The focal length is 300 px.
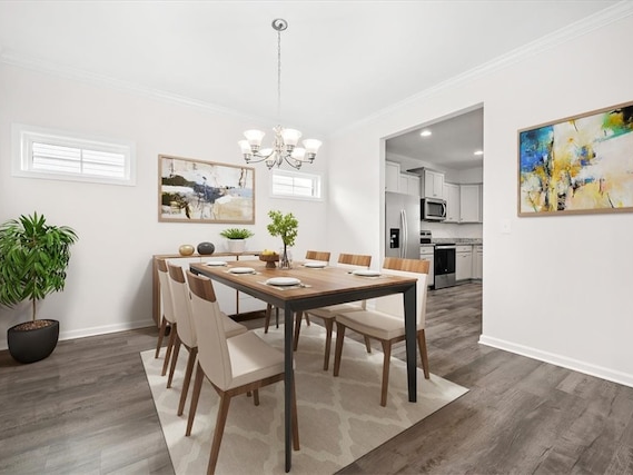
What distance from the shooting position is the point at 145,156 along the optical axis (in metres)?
3.46

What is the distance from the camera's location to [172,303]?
6.50ft

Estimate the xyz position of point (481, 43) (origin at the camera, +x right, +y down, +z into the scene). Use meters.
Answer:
(1.46, -1.72, 2.68)

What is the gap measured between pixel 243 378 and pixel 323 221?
3.94 meters

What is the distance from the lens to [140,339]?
2.99 metres

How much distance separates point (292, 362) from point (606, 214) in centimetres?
262

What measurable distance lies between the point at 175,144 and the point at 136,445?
324 centimetres

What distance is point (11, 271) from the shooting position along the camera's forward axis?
91.7 inches

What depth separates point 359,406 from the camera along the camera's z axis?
1889mm

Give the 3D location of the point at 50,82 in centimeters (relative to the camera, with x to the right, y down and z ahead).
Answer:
(-270, -157, 293)

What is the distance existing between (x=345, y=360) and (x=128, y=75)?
366 centimetres

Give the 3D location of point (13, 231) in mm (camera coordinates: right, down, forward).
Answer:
(-2580, -47, 2446)

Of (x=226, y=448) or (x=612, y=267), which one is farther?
(x=612, y=267)

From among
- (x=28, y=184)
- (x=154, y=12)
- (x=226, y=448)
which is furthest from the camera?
(x=28, y=184)

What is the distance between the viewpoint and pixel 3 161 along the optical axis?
271 cm

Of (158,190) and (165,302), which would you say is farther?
(158,190)

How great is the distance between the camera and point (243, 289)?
1.83 metres

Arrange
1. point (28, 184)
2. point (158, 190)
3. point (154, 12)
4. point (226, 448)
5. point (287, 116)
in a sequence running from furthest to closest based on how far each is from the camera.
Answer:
1. point (287, 116)
2. point (158, 190)
3. point (28, 184)
4. point (154, 12)
5. point (226, 448)

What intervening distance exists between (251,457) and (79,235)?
294cm

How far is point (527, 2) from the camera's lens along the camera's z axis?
2209mm

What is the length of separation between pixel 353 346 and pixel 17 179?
3631mm

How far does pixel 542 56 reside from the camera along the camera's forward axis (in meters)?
2.67

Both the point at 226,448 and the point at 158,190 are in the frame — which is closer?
the point at 226,448
